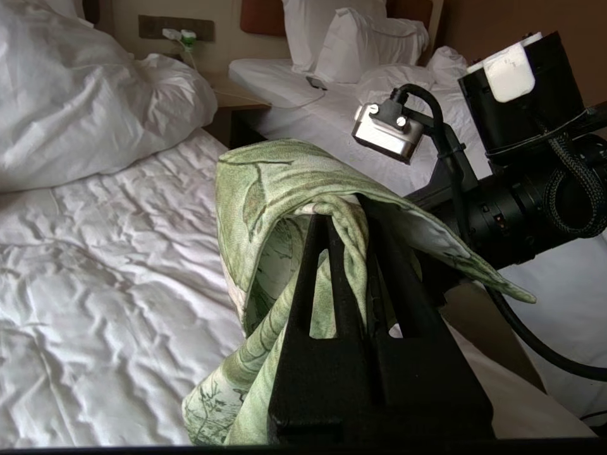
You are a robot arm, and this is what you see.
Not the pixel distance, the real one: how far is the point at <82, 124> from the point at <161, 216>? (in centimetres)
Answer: My estimate is 25.9 centimetres.
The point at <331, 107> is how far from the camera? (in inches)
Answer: Its depth is about 65.5 inches.
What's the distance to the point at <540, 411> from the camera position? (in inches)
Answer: About 23.2 inches.
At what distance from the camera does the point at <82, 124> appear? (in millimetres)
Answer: Somewhere near 854 millimetres.
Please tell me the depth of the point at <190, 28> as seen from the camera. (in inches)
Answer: Roughly 73.0 inches from the viewpoint.
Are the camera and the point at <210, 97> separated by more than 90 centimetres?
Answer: Yes.
